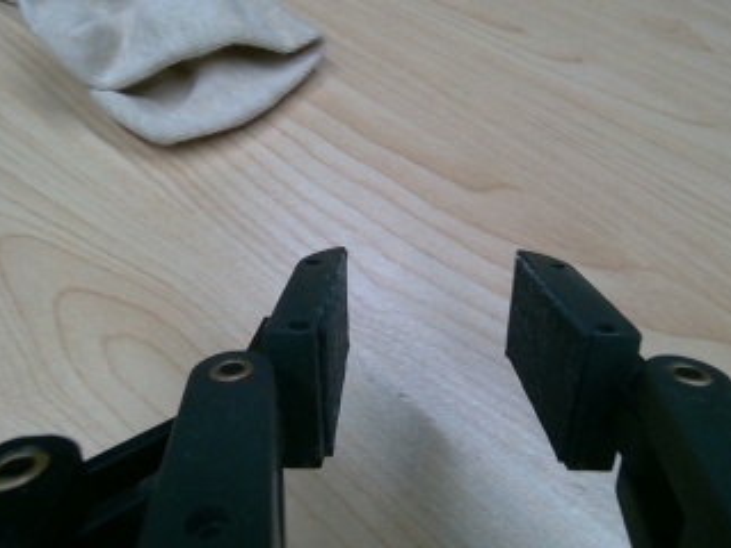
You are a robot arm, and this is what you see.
### Pixel (588, 341) — depth (m)? Number only.
0.071

### Find the depth of pixel (307, 101). (in m) Number only.
0.195

### What's the z-distance of pixel (439, 140) from the camera (m)? Number only.
0.189

### Tell me if pixel (569, 62) is beyond 0.36m from the camera. Return a boolean.
false

### How far is pixel (574, 87) beyond pixel (167, 156) as seen from the camera (m)? Number only.
0.042

### Estimate the true distance between pixel (439, 140) and pixel (574, 87). (in m) Number only.
0.077

### Estimate how far from the lens pixel (387, 124) is. (in m) Number only.
0.192

### Calculate the distance from pixel (167, 156) to pixel (387, 124). (in m) Number only.
0.080

